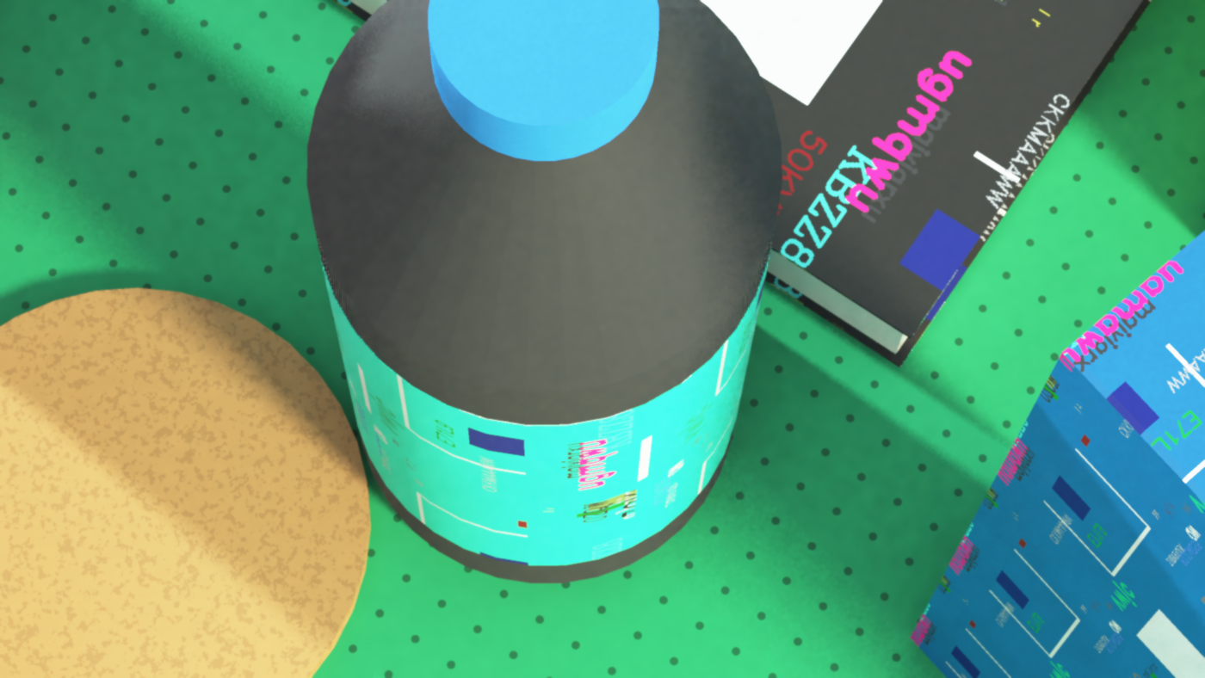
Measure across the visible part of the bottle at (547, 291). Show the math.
Physical span ≈ 6.4 cm
Opposite edges: (328, 291), (762, 291)
Span in pixels = 762 − 328 = 434 px
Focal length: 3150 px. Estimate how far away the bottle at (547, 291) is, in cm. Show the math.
Distance = focal length × physical span ÷ span in pixels = 3150 × 6.4 ÷ 434 = 46.5 cm
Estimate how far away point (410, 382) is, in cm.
46.7
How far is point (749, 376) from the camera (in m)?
0.58
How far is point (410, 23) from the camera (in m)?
0.45
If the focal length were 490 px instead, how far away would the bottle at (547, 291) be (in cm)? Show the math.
Distance = focal length × physical span ÷ span in pixels = 490 × 6.4 ÷ 434 = 7.2 cm
